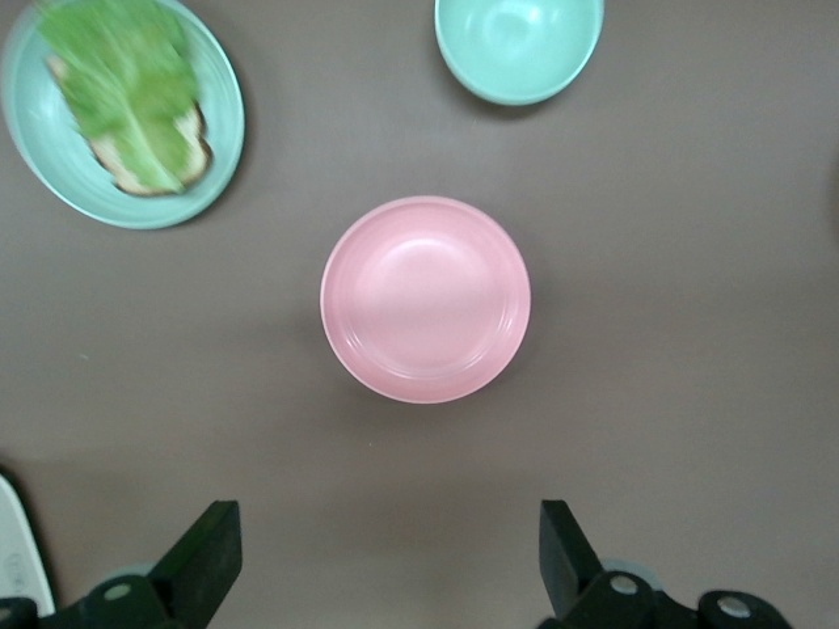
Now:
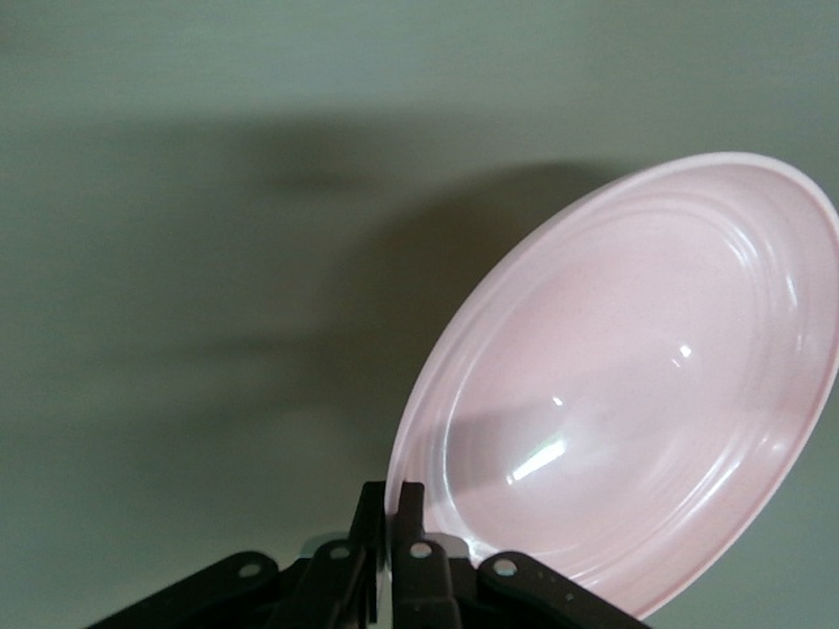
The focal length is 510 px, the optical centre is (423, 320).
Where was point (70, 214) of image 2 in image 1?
[286, 250]
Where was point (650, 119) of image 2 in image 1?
[542, 189]
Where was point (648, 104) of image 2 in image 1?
[539, 182]
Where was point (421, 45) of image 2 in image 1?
[429, 169]
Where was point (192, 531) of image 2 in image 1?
[326, 422]
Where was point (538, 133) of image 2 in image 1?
[487, 200]
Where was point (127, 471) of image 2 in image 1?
[298, 381]
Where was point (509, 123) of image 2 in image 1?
[472, 197]
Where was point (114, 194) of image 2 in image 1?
[304, 240]
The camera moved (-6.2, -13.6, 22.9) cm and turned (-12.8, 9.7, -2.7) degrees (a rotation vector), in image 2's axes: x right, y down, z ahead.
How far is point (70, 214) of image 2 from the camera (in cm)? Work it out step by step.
Same point in image 1: (286, 250)
Lens distortion: small
Corrected for the turn = (286, 250) rotated by (12.8, -9.7, 2.7) degrees = (182, 109)
Parallax in x = 182 - 70 = 112 px
Pixels from centre = 182 - 423 = -241 px
Depth = (focal length * move right - pixels from centre * move ahead) / parallax = (510 * (-6.2) - (-241) * 22.9) / 112 = (-3162 - (-5518.9)) / 112 = 2356.9 / 112 = 21.0 cm
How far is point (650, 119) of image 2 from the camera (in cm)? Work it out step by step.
Same point in image 1: (542, 189)
Lens distortion: small
Corrected for the turn = (542, 189) rotated by (12.8, -9.7, 2.7) degrees = (469, 68)
Parallax in x = 469 - 650 = -181 px
Pixels from centre = 469 - 423 = 46 px
Depth = (focal length * move right - pixels from centre * move ahead) / parallax = (510 * (-6.2) - 46 * 22.9) / (-181) = (-3162 - 1053.4) / (-181) = -4215.4 / (-181) = 23.3 cm
